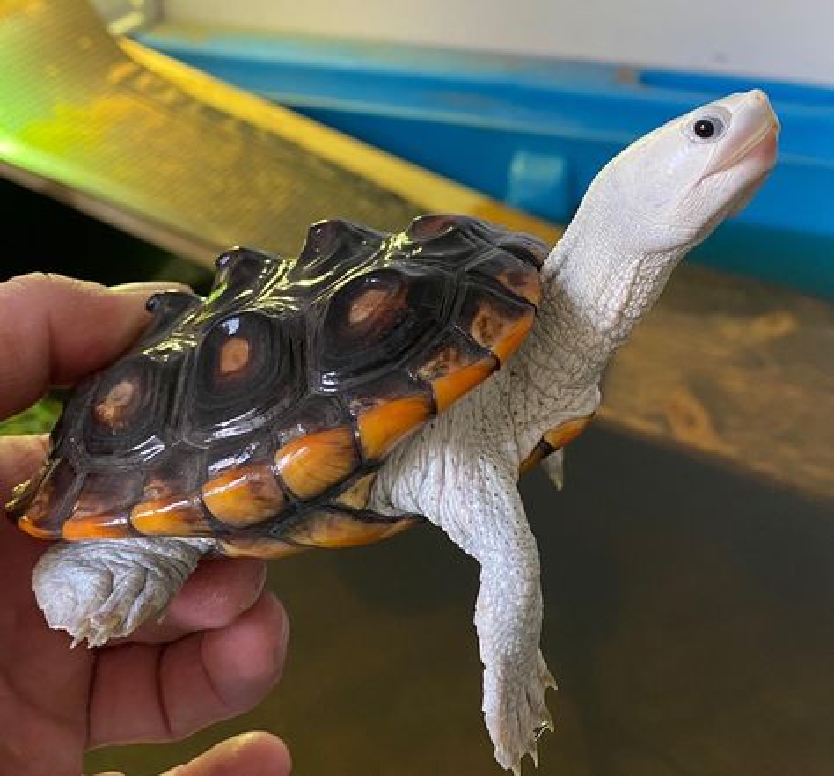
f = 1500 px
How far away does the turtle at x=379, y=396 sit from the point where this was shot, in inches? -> Roughly 10.2 inches
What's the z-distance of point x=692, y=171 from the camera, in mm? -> Roughly 259 millimeters
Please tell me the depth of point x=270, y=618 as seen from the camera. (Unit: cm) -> Roughly 32.3 centimeters
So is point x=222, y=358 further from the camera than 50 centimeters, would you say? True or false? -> False
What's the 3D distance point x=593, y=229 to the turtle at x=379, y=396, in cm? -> Roughly 5.2 centimeters
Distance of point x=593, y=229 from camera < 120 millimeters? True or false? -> False
